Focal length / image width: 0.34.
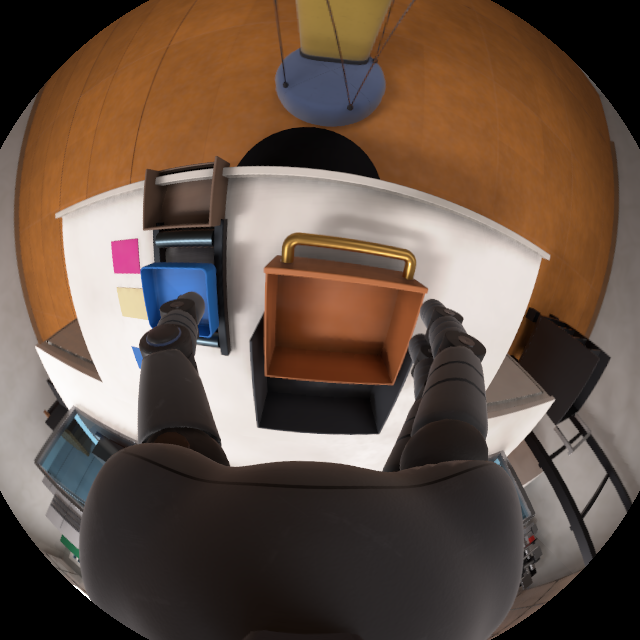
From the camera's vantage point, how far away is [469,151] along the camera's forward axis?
0.830 meters

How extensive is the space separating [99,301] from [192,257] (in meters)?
0.326

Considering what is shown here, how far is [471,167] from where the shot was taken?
0.879m

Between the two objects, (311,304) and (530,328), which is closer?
(311,304)

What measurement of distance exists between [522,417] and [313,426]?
37.72 inches

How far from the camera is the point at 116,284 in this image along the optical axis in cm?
32.1

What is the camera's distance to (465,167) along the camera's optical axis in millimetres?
884

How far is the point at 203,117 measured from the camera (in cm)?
73.5

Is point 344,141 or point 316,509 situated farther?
point 344,141

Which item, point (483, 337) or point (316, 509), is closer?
point (316, 509)

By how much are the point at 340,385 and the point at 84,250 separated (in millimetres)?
680

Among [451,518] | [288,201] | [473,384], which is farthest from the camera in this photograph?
[288,201]

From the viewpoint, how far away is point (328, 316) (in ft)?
1.158

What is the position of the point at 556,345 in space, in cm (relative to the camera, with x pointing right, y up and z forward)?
(180.3, -19.4, 95.1)

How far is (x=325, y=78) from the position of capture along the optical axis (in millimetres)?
555

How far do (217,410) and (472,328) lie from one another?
61.9 centimetres

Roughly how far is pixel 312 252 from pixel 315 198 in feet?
0.270

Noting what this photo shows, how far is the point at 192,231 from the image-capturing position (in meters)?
0.274

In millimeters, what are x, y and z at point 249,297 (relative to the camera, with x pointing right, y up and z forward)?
(-116, 37, 347)

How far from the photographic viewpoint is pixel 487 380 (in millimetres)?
458

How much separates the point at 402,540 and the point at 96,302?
64.8 centimetres

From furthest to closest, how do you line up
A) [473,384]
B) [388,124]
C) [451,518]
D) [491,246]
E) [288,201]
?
[388,124] > [491,246] > [288,201] > [473,384] > [451,518]

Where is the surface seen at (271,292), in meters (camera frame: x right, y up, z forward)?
(-0.064, 0.036, 0.282)
